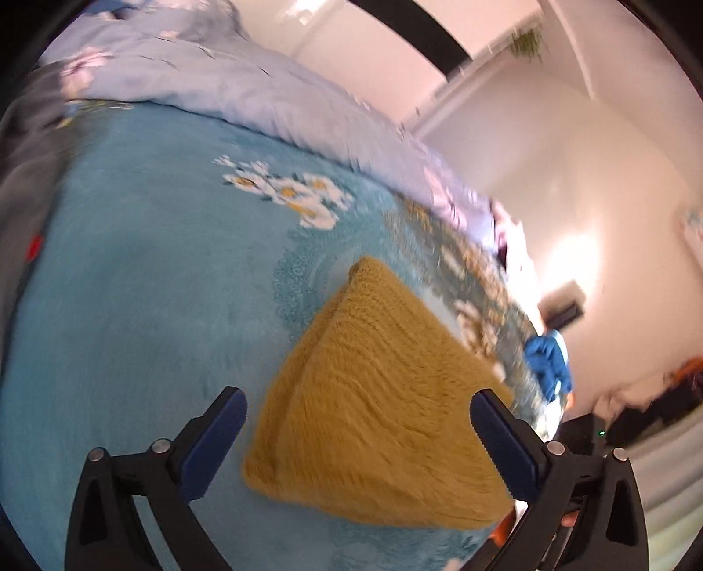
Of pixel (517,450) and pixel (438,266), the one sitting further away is pixel (438,266).
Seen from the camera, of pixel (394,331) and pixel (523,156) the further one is pixel (523,156).
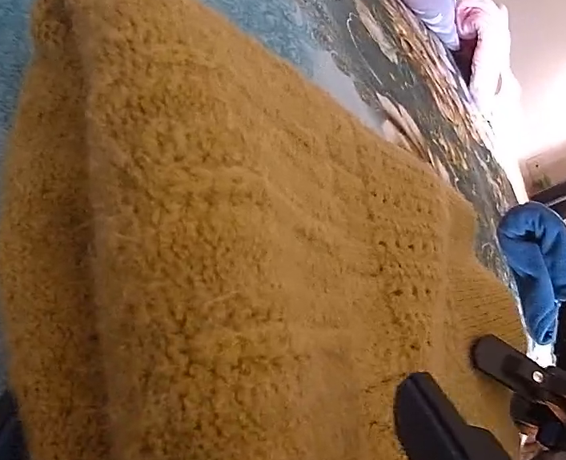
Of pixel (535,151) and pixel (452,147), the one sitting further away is pixel (535,151).
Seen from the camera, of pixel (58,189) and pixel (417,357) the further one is pixel (417,357).
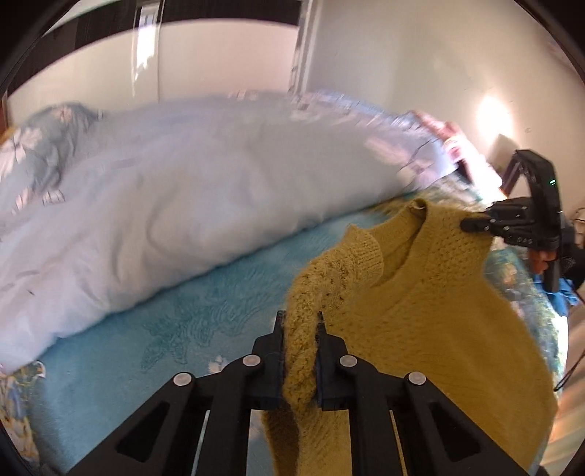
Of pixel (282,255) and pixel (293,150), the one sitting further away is pixel (293,150).
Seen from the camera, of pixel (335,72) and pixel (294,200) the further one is pixel (335,72).
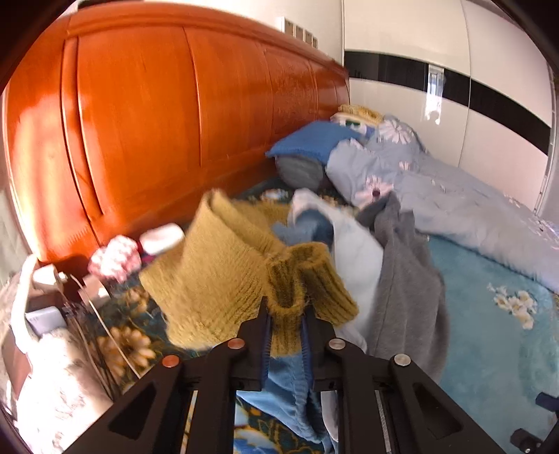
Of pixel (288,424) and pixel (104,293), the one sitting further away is pixel (104,293).
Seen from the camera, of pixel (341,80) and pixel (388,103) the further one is pixel (388,103).
